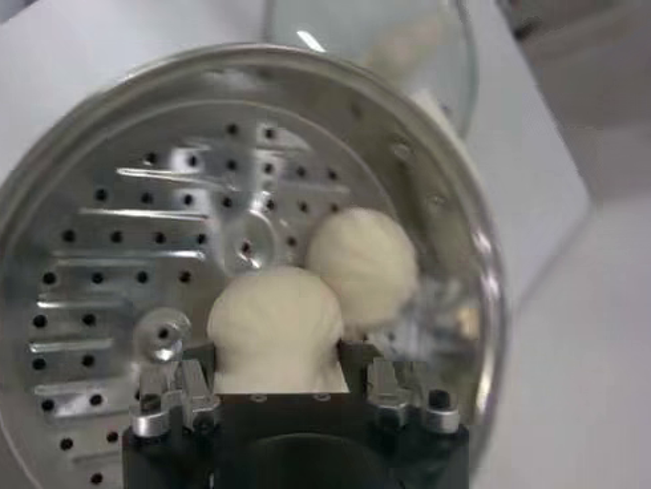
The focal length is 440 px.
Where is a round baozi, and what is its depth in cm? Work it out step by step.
Position in the image: (360, 254)
Endpoints: (337, 214), (393, 317)
Apparent span = sqrt((393 - 337)^2 + (317 - 214)^2) = 117 px
True span: about 7.7 cm
Distance from the camera = focal length * true span / apparent span = 440 * 7.7 / 117 = 29.0 cm
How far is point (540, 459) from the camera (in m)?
0.425
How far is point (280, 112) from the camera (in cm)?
28.4
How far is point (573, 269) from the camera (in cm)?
58.7
